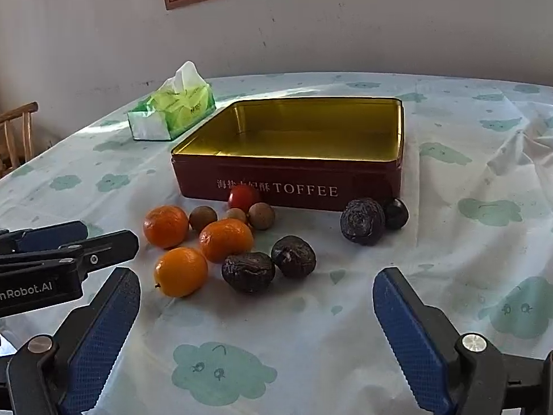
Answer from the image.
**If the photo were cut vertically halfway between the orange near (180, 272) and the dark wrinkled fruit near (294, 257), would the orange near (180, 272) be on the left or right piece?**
left

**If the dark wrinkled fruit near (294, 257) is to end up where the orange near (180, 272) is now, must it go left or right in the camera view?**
left

